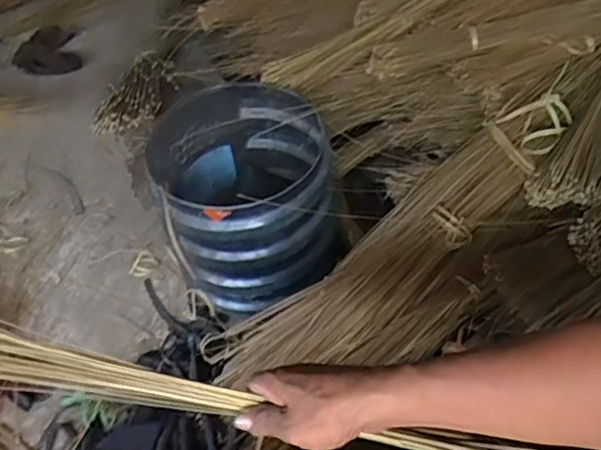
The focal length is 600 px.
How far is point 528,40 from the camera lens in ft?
2.713

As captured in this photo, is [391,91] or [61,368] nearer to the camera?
[61,368]

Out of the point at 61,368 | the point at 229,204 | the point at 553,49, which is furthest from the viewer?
the point at 553,49

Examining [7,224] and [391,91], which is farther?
[7,224]

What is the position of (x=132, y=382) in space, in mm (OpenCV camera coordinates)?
(-155, 146, 552)

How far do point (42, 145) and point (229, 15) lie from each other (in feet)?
1.693

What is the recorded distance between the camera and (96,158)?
1218 mm

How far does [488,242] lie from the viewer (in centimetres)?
78.3

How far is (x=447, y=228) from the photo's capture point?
79.0cm

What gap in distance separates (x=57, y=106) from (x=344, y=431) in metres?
1.183

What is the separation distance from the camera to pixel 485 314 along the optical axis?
73.1cm

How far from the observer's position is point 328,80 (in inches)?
34.68

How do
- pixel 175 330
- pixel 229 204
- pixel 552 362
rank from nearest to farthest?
pixel 552 362 → pixel 229 204 → pixel 175 330

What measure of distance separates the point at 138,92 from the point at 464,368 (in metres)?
0.757

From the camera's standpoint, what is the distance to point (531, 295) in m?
0.714

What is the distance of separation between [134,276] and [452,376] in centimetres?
72.0

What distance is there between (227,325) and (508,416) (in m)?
0.580

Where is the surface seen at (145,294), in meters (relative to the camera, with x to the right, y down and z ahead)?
(-0.263, 0.117, 1.008)

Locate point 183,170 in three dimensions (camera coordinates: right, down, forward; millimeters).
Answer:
(-182, -86, 929)

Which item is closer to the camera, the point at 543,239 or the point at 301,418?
the point at 301,418

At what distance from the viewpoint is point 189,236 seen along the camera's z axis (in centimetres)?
79.9

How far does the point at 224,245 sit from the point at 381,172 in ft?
0.839

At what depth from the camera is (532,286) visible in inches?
28.18
